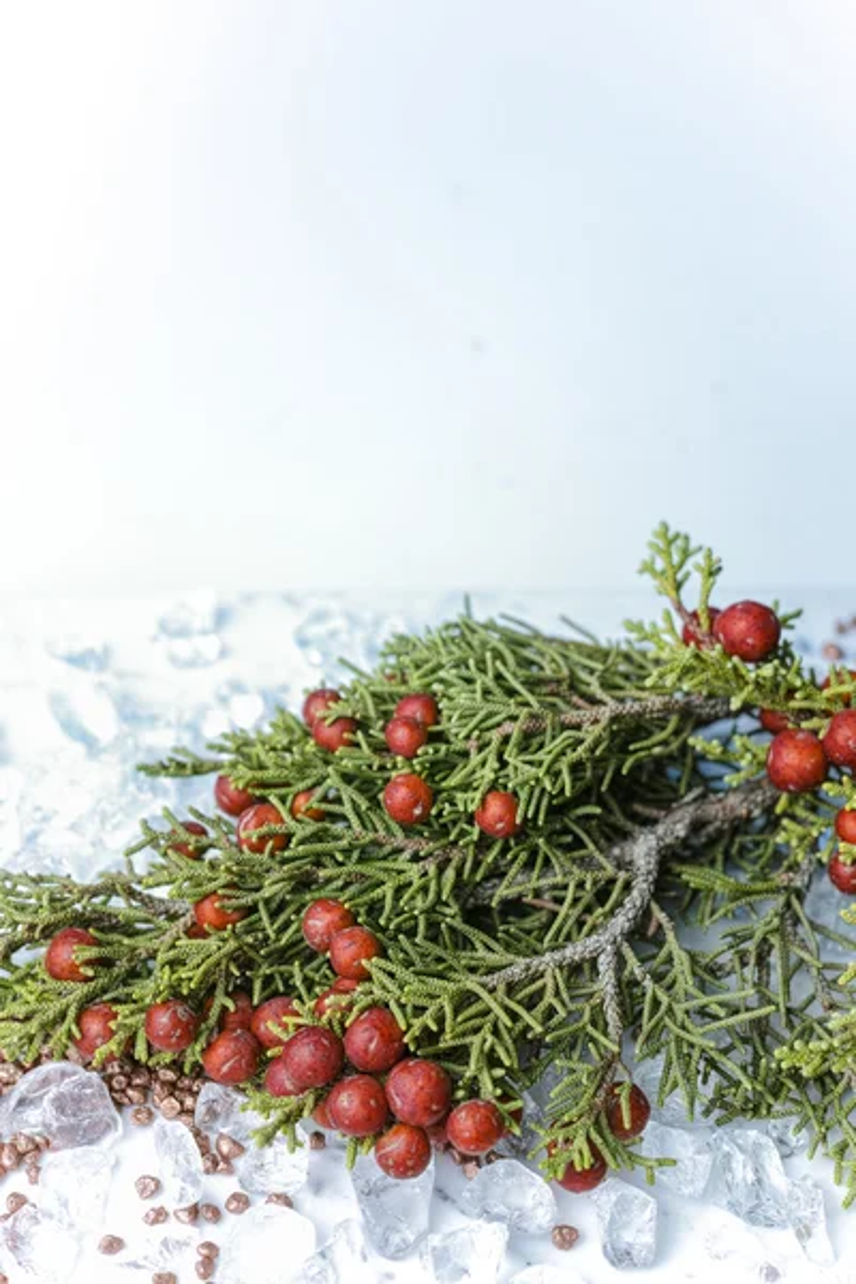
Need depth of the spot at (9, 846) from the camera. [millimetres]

About 482 millimetres.

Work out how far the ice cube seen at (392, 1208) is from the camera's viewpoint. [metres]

About 0.405 metres.

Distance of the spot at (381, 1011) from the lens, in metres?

About 0.397 metres.

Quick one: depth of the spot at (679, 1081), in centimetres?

About 40.2 centimetres.

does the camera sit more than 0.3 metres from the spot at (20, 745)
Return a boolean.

True

